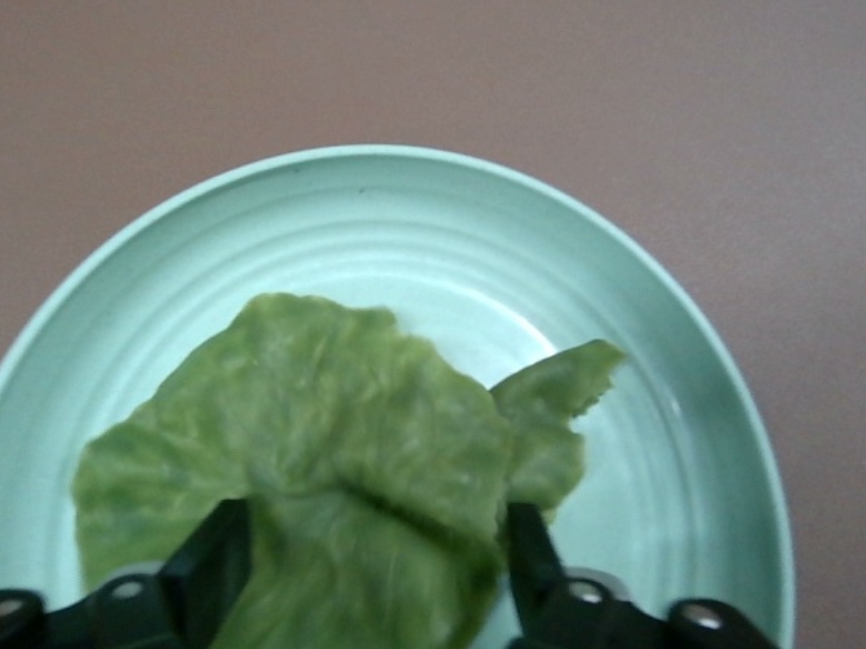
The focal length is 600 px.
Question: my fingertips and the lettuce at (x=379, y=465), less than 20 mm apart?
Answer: No

